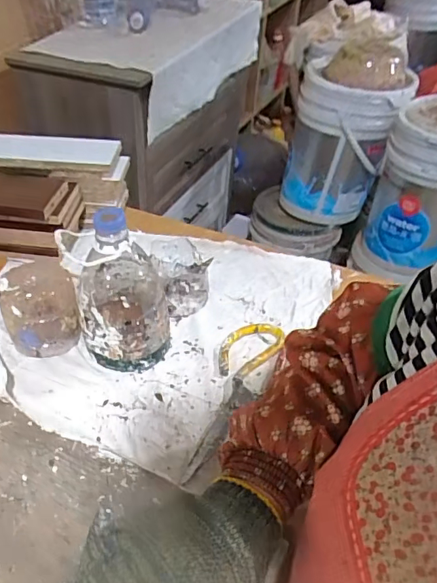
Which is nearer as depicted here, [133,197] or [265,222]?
[133,197]

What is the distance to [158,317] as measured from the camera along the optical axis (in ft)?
1.691

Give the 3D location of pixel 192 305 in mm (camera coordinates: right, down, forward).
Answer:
(-35, 22, 615)

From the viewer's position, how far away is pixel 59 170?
0.719 meters

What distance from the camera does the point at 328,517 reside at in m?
0.276

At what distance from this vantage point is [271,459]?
0.321m

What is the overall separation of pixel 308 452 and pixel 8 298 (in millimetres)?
356

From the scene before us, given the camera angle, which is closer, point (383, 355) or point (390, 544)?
point (390, 544)

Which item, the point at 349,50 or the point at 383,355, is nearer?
the point at 383,355

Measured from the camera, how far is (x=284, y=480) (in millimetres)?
313

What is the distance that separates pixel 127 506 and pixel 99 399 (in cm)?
13.7

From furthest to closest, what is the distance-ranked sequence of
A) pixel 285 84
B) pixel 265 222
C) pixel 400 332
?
1. pixel 285 84
2. pixel 265 222
3. pixel 400 332

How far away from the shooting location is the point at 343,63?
53.58 inches

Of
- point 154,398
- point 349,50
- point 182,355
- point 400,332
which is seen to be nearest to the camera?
point 400,332

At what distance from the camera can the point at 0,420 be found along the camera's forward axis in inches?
18.10

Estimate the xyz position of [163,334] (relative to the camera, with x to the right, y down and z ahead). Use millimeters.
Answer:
(-62, 50, 534)

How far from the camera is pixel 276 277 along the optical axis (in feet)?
2.267

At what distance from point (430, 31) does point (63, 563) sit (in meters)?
2.162

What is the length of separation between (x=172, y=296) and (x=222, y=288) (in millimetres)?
84

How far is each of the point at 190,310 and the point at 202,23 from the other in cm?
114.7

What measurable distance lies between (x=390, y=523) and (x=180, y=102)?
1233 millimetres

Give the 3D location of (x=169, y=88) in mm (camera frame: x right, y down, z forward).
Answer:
(-125, -450, 1237)

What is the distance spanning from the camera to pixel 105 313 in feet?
1.596
